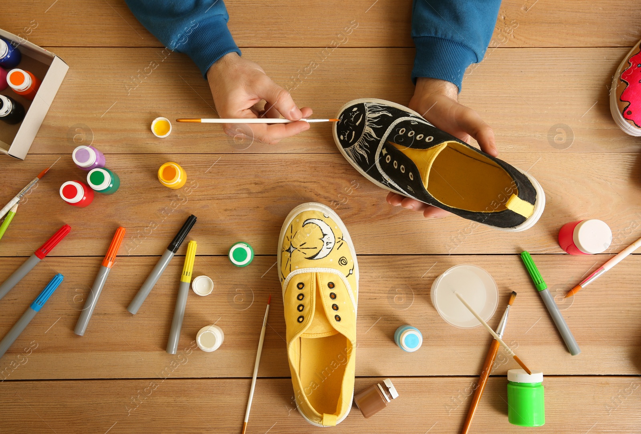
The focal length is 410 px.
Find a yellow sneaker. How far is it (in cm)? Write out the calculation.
Location: (319, 311)
Edges: (313, 202), (327, 425)
Size in the image = √((327 − 313)² + (425 − 202)²) = 223 px
Actual size ≈ 26.6 cm
Distance from the camera = focal length × actual size / size in the image = 410 × 26.6 / 223 = 48.9 cm
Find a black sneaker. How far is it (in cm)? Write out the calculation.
Location: (435, 165)
Edges: (337, 117), (539, 215)
Size in the image = √((539 − 337)² + (215 − 117)²) = 225 px
Actual size ≈ 24.5 cm
Distance from the camera = focal length × actual size / size in the image = 410 × 24.5 / 225 = 44.6 cm
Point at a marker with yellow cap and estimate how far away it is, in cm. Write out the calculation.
Location: (182, 299)
Edges: (170, 352), (192, 240)
Size in the image = √((192 − 170)² + (352 − 240)²) = 114 px
Actual size ≈ 14.2 cm
Distance from the camera = focal length × actual size / size in the image = 410 × 14.2 / 114 = 51.1 cm
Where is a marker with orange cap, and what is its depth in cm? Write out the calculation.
Location: (99, 283)
Edges: (77, 334), (122, 227)
Size in the image = √((122 − 77)² + (334 − 227)²) = 116 px
Actual size ≈ 14.3 cm
Distance from the camera = focal length × actual size / size in the image = 410 × 14.3 / 116 = 50.5 cm
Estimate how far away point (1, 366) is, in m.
0.511
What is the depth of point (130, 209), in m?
0.534
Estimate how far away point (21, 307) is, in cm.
51.9
